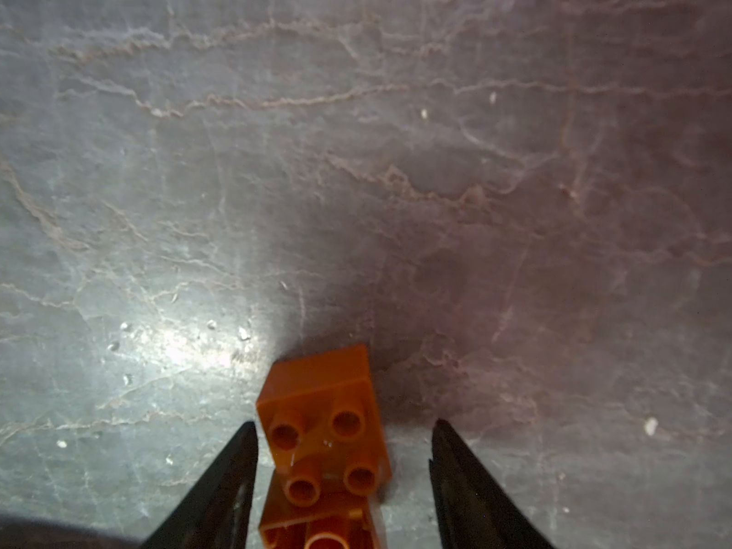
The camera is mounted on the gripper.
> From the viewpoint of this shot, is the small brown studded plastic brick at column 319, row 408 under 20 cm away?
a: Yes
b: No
a
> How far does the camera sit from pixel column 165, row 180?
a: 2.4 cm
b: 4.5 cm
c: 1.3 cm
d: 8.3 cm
d
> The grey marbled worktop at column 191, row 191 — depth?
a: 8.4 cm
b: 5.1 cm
a
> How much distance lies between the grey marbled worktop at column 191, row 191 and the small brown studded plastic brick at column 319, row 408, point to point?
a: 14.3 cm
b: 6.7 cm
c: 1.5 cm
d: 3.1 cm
b
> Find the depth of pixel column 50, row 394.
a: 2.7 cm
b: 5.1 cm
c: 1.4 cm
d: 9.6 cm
d
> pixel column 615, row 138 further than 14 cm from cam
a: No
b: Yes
a
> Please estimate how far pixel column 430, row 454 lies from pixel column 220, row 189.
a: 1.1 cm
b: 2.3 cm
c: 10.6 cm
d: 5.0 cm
c
